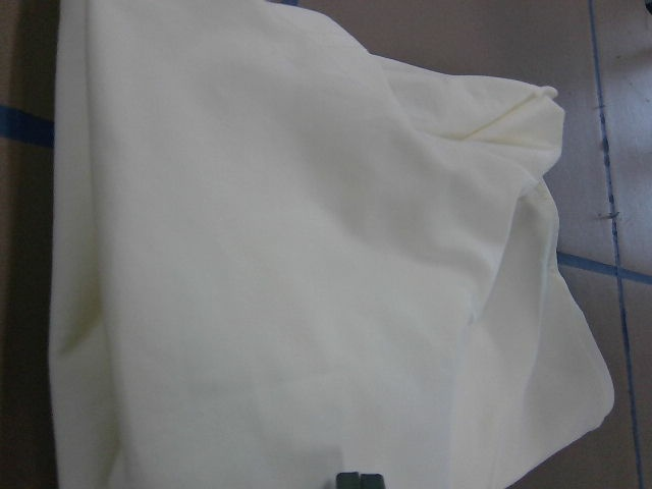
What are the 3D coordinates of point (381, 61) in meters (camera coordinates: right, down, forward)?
(0.029, -0.099, 0.252)

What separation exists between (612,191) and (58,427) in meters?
0.519

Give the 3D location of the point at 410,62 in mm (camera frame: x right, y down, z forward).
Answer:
(51, -112, 287)

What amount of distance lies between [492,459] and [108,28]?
27.3 centimetres

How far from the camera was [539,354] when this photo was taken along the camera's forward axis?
31.0cm

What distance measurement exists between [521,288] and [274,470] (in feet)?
0.674

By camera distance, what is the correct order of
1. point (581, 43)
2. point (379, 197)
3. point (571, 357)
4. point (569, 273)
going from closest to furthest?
point (379, 197) → point (571, 357) → point (569, 273) → point (581, 43)

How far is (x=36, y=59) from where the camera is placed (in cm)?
15.3

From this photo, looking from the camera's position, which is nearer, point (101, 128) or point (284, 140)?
point (101, 128)

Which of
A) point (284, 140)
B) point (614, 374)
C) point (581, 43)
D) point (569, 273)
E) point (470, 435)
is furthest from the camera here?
point (581, 43)

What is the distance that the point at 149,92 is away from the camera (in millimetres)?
161

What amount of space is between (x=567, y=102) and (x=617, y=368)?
248mm

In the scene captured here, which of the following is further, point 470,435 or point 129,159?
point 470,435

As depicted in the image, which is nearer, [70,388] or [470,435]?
[70,388]

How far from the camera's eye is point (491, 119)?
10.90 inches

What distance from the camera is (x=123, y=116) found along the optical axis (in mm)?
151

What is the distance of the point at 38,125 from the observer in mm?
151

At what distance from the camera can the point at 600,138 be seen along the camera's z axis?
1.582 feet

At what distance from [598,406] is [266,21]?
321 millimetres

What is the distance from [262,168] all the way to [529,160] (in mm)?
181

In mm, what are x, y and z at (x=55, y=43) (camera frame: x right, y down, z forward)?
(-90, -68, 157)

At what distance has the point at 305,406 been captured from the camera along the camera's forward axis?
177 millimetres

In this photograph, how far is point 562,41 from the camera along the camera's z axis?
45.1cm
